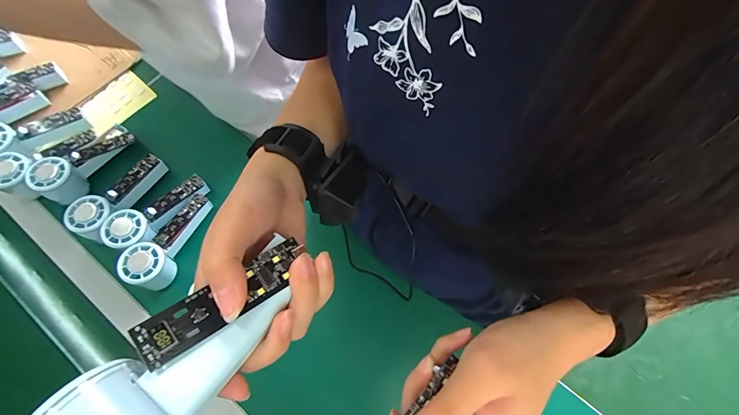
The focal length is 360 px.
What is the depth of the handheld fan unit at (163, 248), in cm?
52.3
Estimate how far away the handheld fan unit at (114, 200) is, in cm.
53.4
